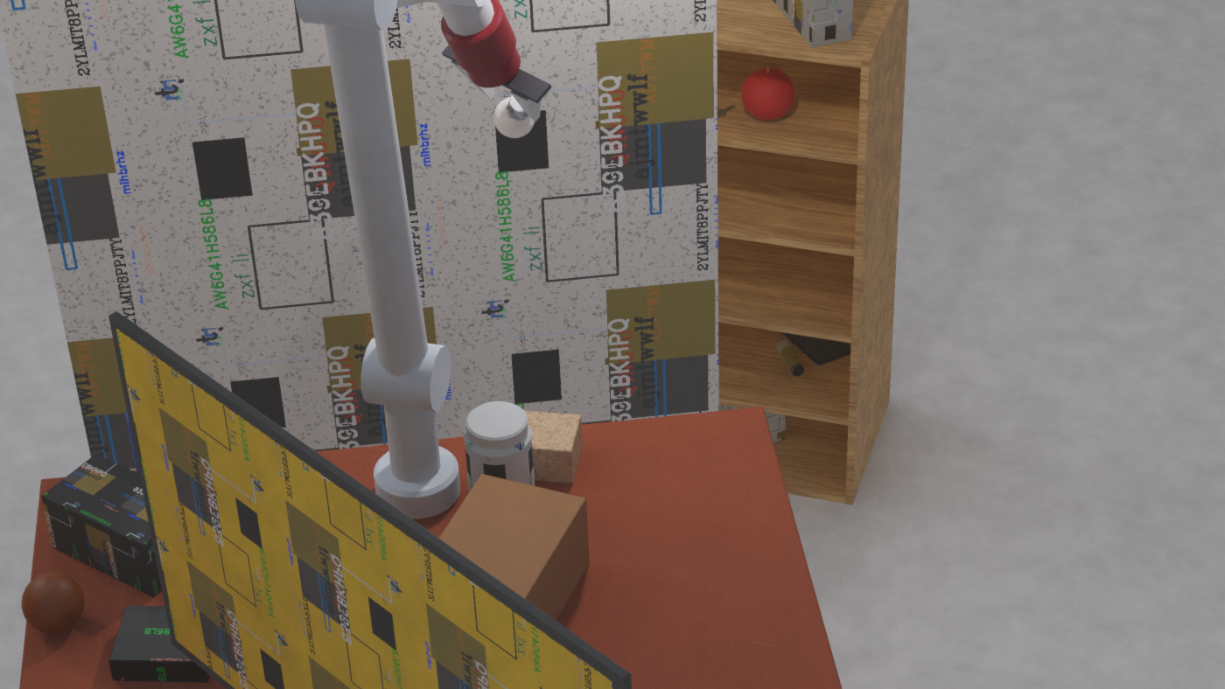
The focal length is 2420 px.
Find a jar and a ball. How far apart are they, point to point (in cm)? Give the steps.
Jar: at (499, 443), depth ≈ 227.3 cm
Ball: at (52, 602), depth ≈ 219.3 cm
Offset in the image plane ≈ 42.5 cm
Depth offset = 227.3 - 219.3 = 8.0 cm
Total distance = sqrt(offset in the image plane^2 + depth offset^2) = sqrt(42.5^2 + 8.0^2) = 43.2 cm
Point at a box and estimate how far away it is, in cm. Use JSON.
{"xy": [104, 523], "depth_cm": 224.9}
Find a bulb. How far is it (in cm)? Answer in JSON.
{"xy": [512, 119], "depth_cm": 252.8}
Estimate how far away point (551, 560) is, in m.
2.176
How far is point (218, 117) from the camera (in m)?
2.601
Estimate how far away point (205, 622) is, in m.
2.029
